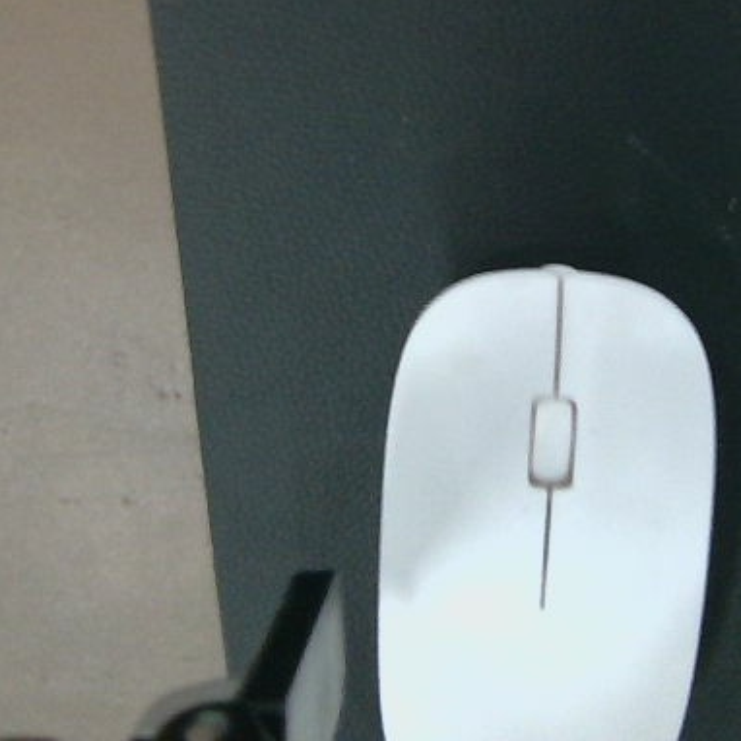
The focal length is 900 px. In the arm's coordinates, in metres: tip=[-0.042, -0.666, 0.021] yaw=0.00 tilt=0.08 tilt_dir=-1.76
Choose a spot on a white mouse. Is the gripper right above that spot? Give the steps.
White mouse: at (547, 509)
Spot straight below the gripper: (562, 596)
Error right in the image ~ -0.002 m
Error up in the image ~ 0.017 m
Image right, in the arm's axes = (cos(yaw), sin(yaw)) = (cos(0.00), sin(0.00)) = (1.000, 0.000)
Image up, in the arm's axes = (-sin(yaw), cos(yaw)) = (0.000, 1.000)
Move = error right * image right + error up * image up = -0.002 * (1.000, 0.000) + 0.017 * (0.000, 1.000) = (-0.002, 0.017) m
New position = tip + move = (-0.042, -0.666) + (-0.002, 0.017) = (-0.044, -0.649) m
Length of the move = sqrt((-0.002)**2 + 0.017**2) = 0.017 m
Lined up (within 0.02 m)? 0.017 < 0.02, so yes
